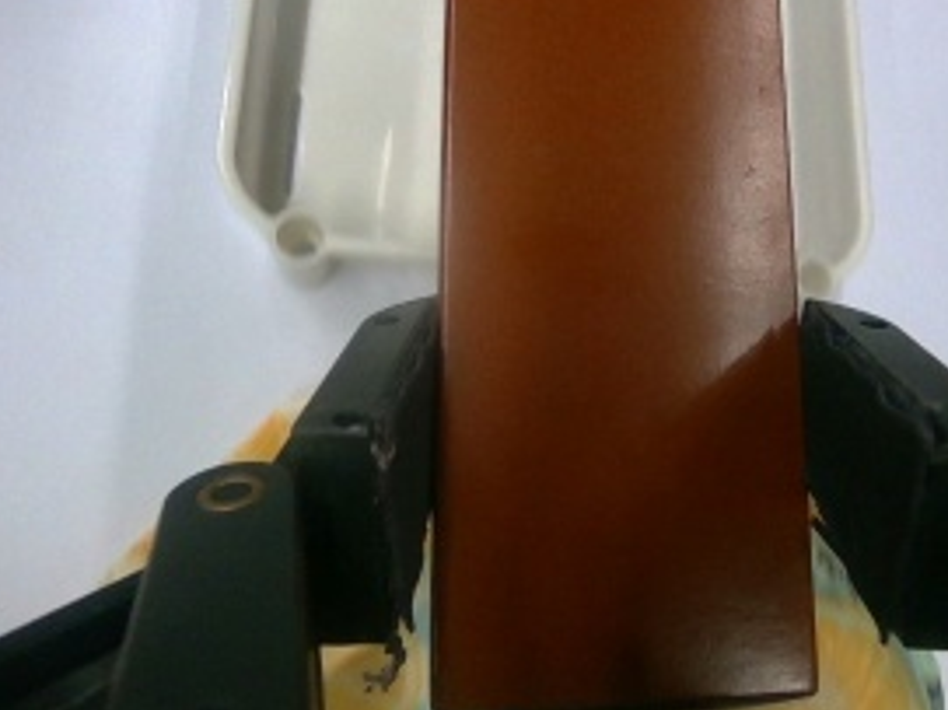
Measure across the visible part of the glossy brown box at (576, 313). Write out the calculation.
True size ≈ 4.0 cm
Opposite edges: (446, 313), (795, 313)
Apparent size = 795 - 446 = 349 px
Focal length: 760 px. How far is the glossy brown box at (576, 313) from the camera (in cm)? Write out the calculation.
Distance = focal length · true size / apparent size = 760 · 4.0 / 349 = 8.7 cm
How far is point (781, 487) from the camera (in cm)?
8.3
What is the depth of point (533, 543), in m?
0.08
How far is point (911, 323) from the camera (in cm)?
30.4
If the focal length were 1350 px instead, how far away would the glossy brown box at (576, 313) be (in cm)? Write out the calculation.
Distance = focal length · true size / apparent size = 1350 · 4.0 / 349 = 15.5 cm
